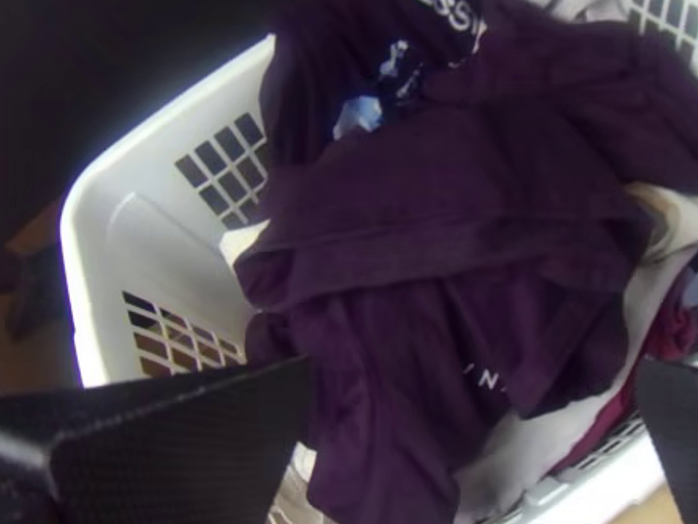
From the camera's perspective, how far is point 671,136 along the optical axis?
1.292 feet

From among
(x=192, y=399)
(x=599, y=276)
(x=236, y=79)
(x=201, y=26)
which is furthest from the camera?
(x=201, y=26)

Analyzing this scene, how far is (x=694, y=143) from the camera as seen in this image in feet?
1.285

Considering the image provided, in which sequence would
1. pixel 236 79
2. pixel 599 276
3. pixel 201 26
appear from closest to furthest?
pixel 599 276, pixel 236 79, pixel 201 26

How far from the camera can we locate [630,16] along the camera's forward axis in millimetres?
436

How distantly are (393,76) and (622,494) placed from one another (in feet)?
1.287

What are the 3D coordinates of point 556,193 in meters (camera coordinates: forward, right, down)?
(0.324, 0.129, -0.043)

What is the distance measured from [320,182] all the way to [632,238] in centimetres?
20.6

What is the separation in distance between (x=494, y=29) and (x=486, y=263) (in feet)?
0.798

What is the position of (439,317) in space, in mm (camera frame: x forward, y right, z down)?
(300, 50, 31)

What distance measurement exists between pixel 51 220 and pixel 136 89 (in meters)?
0.408

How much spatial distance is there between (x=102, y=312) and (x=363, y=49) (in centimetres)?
30.1

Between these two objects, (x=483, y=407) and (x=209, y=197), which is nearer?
(x=483, y=407)

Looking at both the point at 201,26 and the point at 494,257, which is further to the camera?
the point at 201,26

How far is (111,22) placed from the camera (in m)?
0.871

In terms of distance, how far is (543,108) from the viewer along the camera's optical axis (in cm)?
37.3

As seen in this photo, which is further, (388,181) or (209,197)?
(209,197)

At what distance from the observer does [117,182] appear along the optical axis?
43.9 centimetres

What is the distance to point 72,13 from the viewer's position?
2.666 ft

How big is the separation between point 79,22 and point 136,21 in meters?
0.113

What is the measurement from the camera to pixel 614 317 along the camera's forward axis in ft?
0.988

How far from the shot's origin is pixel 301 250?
0.330m

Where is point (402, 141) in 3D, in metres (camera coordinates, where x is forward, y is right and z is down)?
(0.356, 0.035, -0.080)
